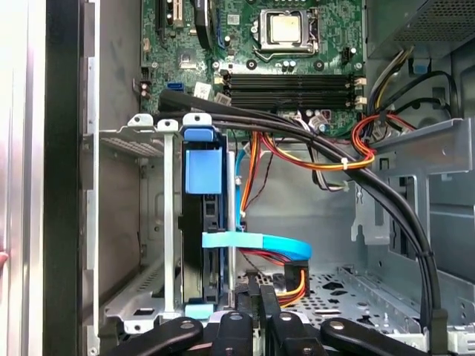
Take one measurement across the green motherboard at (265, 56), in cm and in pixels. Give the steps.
True size ~ 24.4 cm
Edge pixels: (142, 56), (363, 56)
Size in pixels = 363 - 142 = 221 px
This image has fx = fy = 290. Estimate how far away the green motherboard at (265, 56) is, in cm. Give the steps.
Depth = focal length * true size / size in pixels = 290 * 24.4 / 221 = 32.0 cm
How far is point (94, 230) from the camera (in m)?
0.163
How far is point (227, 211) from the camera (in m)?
0.186
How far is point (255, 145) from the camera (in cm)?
25.7
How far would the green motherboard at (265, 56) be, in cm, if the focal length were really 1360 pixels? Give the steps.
Depth = focal length * true size / size in pixels = 1360 * 24.4 / 221 = 150.2 cm
